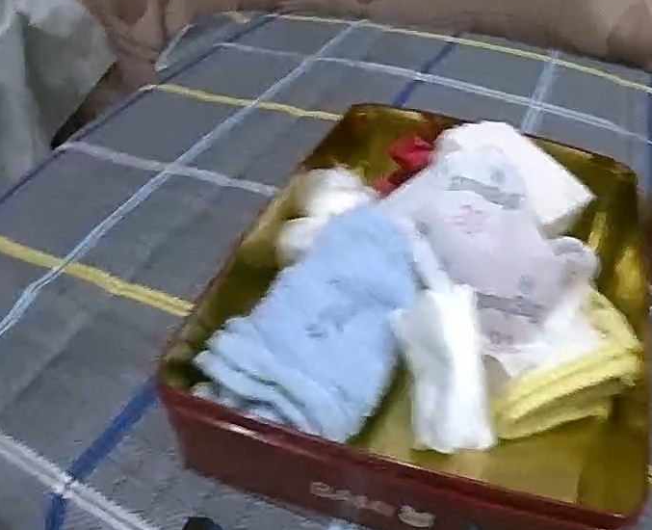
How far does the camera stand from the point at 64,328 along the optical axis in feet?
0.935

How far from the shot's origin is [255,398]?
21.3 cm

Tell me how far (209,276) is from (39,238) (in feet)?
0.410

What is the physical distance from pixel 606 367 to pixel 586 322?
0.068 ft

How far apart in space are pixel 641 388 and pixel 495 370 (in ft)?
0.194

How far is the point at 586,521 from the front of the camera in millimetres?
161

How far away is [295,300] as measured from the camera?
0.240 m

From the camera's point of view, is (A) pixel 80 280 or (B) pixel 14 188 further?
(B) pixel 14 188

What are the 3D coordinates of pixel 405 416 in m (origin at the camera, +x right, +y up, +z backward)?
(0.033, -0.063, -0.240)

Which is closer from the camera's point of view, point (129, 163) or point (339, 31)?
point (129, 163)

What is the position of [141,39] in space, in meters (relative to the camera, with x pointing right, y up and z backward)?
(-0.220, 0.280, -0.657)

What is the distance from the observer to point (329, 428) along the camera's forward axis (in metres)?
0.207

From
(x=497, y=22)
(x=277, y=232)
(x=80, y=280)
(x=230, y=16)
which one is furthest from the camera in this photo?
(x=230, y=16)

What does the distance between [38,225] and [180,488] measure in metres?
0.222

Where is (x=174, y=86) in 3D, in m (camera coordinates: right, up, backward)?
(-0.135, 0.165, -0.508)

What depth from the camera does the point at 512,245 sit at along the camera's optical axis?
0.778ft

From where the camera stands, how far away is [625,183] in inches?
12.34

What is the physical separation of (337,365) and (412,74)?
368mm

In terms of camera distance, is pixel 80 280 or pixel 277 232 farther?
pixel 80 280

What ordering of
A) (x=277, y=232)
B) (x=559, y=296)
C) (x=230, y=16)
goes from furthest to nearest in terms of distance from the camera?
1. (x=230, y=16)
2. (x=277, y=232)
3. (x=559, y=296)

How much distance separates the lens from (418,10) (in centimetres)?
61.1

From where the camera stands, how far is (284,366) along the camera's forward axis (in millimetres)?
219
